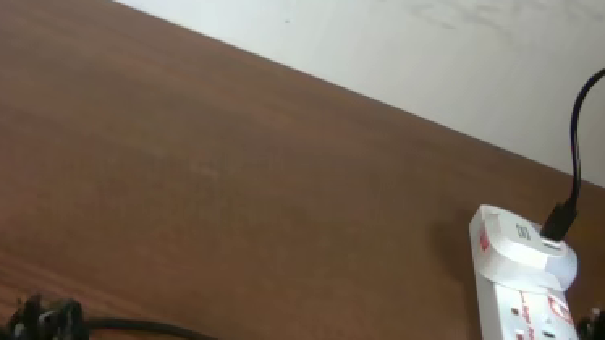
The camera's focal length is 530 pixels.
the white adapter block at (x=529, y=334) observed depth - 334 millimeters
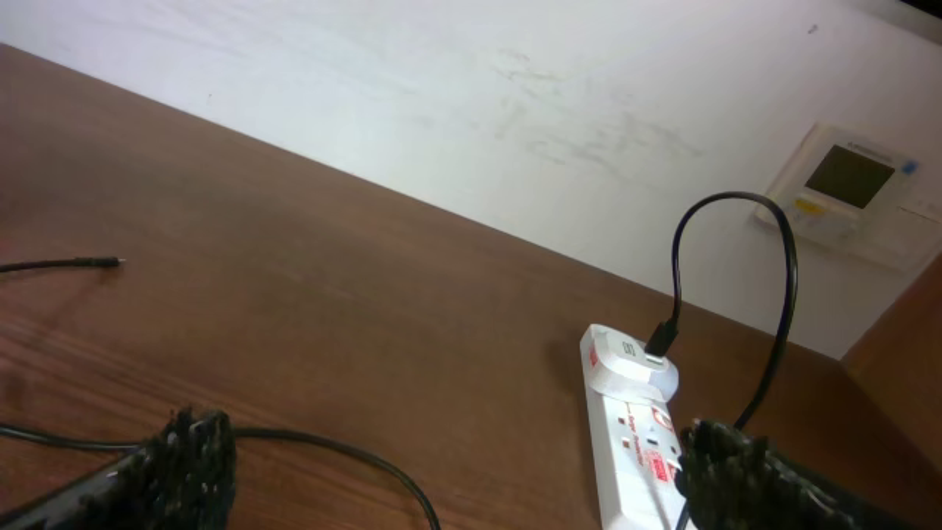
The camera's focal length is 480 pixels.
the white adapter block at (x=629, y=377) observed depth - 359 millimeters
